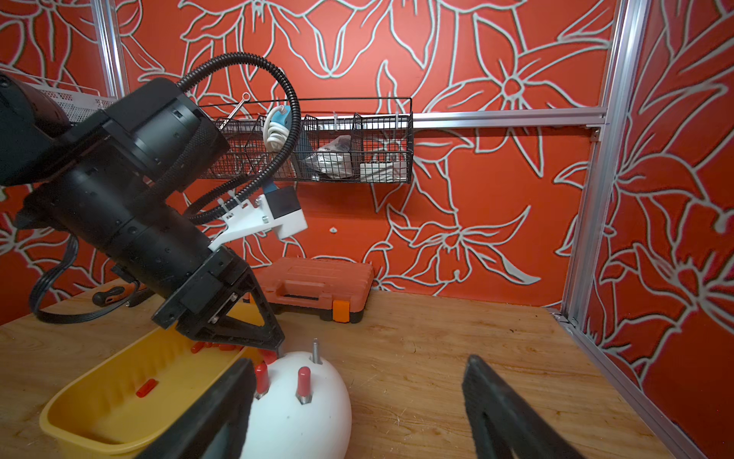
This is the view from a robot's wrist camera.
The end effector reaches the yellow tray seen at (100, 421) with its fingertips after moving 12.7 inches left, 10.3 inches down and 4.6 inches forward.
